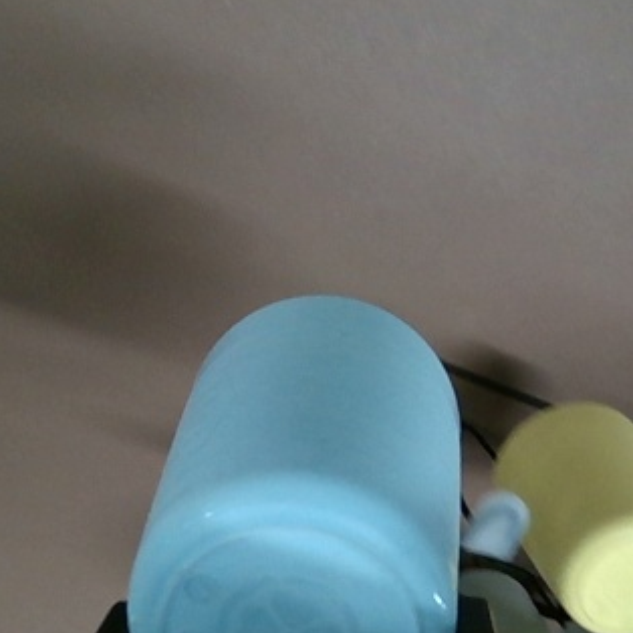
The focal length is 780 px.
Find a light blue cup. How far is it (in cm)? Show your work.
Location: (293, 581)
Edge pixels: (149, 521), (457, 534)
Size in pixels = √((457 - 149)² + (534 - 521)²) = 308 px
True size ≈ 5.5 cm
Distance from the camera = focal length × true size / size in pixels = 780 × 5.5 / 308 = 13.9 cm
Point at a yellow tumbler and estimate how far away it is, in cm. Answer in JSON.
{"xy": [611, 541], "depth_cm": 30.6}
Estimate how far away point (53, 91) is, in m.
0.346
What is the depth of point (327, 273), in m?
0.401
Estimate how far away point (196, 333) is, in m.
0.401
